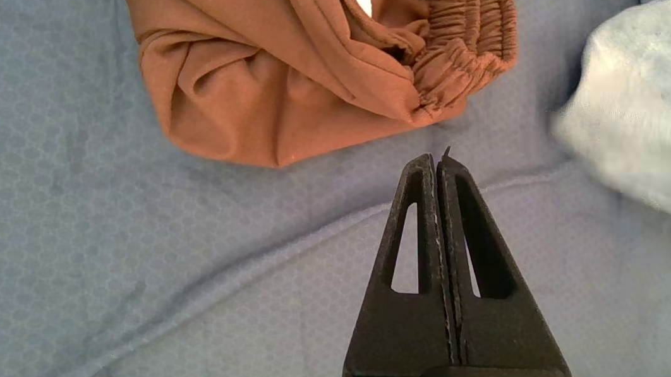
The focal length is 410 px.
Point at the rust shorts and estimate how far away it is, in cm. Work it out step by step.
Location: (278, 76)
Opposite edges: (139, 58), (516, 58)
Apparent span = 516 - 139 = 377 px
True span: about 20.6 cm
Depth = focal length * true span / apparent span = 410 * 20.6 / 377 = 22.4 cm
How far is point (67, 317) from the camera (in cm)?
22.5
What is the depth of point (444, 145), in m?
0.31
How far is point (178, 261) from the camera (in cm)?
24.5
